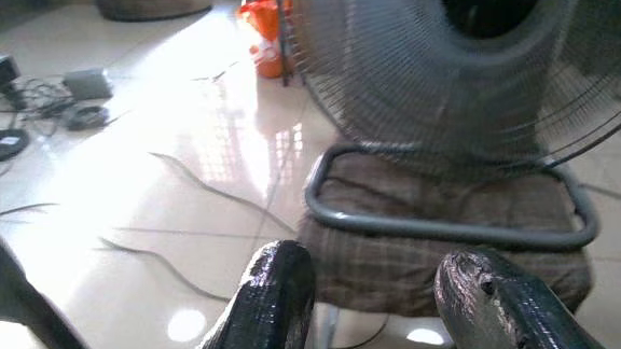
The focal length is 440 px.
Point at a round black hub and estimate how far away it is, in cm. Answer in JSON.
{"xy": [487, 3], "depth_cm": 42.6}
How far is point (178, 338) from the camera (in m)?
0.934
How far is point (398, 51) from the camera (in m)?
0.471
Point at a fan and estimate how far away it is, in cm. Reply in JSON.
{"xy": [458, 75], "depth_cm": 47.6}
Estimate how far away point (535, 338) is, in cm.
6.6
